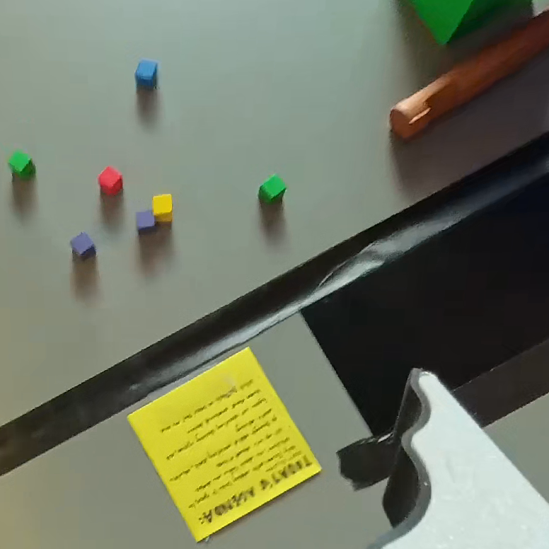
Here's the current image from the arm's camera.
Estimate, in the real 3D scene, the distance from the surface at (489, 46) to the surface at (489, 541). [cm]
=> 34.6 centimetres
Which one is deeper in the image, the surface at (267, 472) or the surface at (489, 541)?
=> The surface at (267, 472)
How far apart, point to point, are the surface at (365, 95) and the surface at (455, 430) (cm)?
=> 30.0 centimetres
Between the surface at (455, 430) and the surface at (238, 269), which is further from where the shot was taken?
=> The surface at (238, 269)
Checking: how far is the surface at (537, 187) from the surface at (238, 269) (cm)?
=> 17.3 centimetres
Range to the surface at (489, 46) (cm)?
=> 38.1 centimetres
